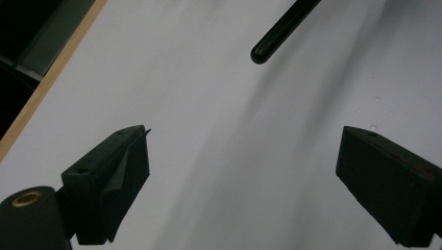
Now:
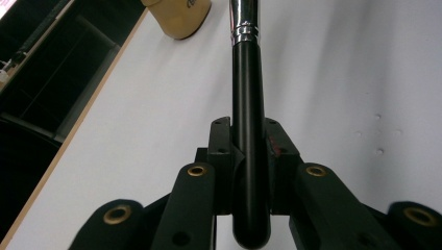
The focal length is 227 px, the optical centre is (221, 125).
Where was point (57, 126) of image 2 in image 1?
[19, 54]
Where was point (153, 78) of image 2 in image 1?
[158, 23]
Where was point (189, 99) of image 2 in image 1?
[200, 53]
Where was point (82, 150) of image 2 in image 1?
[75, 88]
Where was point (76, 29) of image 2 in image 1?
out of view
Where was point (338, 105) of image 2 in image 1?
[346, 84]
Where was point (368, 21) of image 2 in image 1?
[387, 9]
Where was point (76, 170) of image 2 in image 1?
[70, 107]
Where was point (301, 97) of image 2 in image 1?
[314, 70]
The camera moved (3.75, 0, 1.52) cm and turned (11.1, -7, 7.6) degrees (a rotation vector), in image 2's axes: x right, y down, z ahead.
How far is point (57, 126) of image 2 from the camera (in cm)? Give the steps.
Match in image 1: (19, 54)
Lens distortion: small
Corrected for the turn = (19, 54) rotated by (-11.1, 7, -7.6) degrees = (65, 126)
Parallax in x = 65 - 57 = 8 px, too small to triangulate
Depth ≈ 146.0 cm
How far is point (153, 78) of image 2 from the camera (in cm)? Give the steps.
Match in image 1: (158, 23)
Lens distortion: small
Corrected for the turn = (158, 23) rotated by (-11.1, 7, -7.6) degrees = (181, 81)
Parallax in x = 181 - 153 = 28 px
Pixels from centre = 181 - 221 = -40 px
Depth = (focal length * move right - pixels from centre * move ahead) / parallax = (227 * 3.75 - (-40) * 1.52) / 28 = (851.25 - (-60.8)) / 28 = 912.05 / 28 = 32.6 cm
